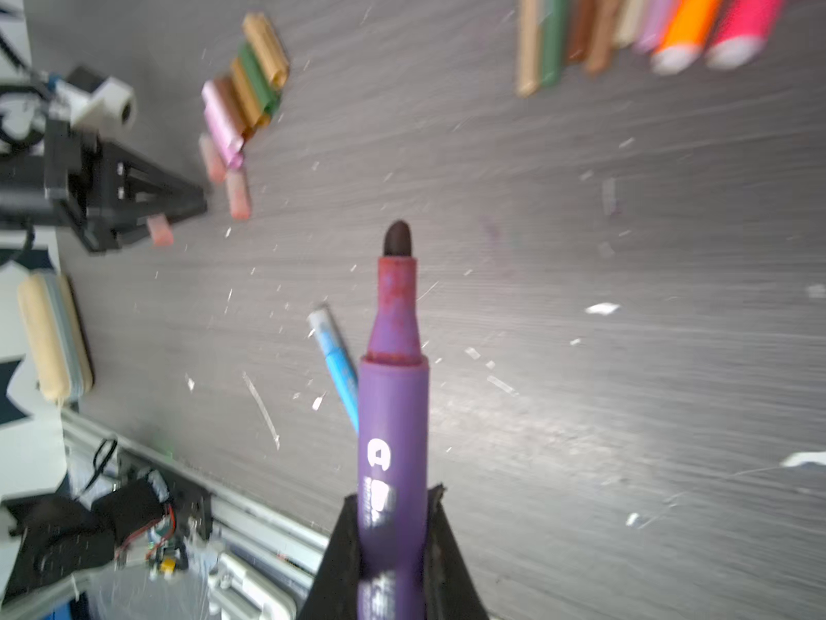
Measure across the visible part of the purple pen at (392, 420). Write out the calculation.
True size ≈ 1.3 cm
Edges: (359, 420), (428, 420)
Size in pixels = 428 - 359 = 69 px
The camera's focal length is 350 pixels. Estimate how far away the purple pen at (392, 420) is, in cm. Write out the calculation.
Depth = focal length * true size / size in pixels = 350 * 1.3 / 69 = 6.6 cm
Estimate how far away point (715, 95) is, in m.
0.162
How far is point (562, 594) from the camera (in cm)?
22.2
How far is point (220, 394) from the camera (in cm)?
37.6
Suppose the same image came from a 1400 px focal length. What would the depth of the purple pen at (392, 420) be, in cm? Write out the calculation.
Depth = focal length * true size / size in pixels = 1400 * 1.3 / 69 = 26.4 cm
